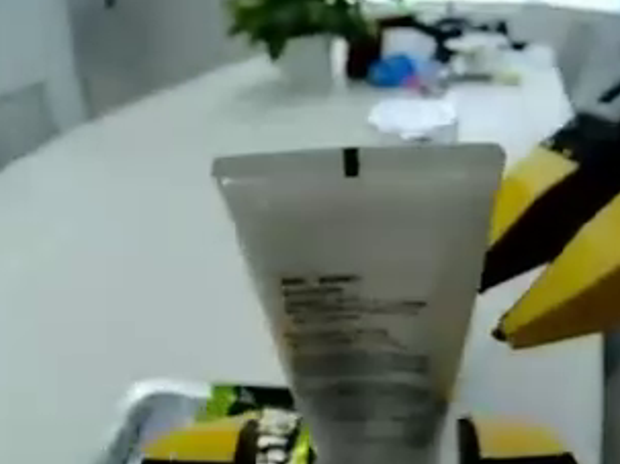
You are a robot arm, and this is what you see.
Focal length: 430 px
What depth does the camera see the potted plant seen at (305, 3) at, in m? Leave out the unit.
0.832
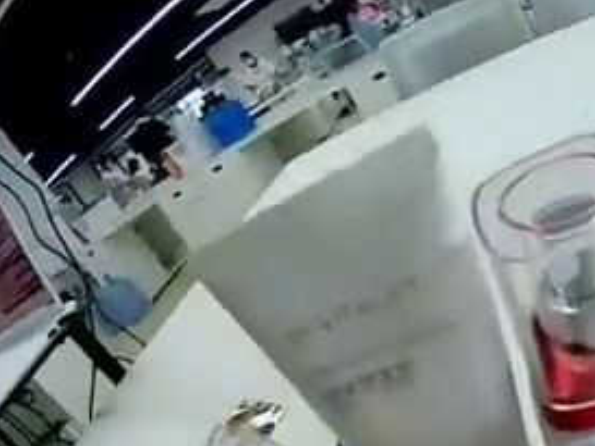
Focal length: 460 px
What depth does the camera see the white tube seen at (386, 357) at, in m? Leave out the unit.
0.094
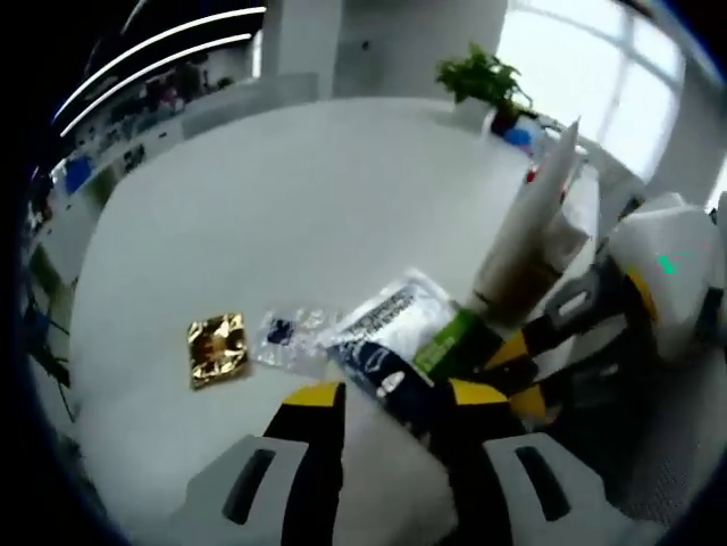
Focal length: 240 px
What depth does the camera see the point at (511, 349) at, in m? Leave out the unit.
0.154
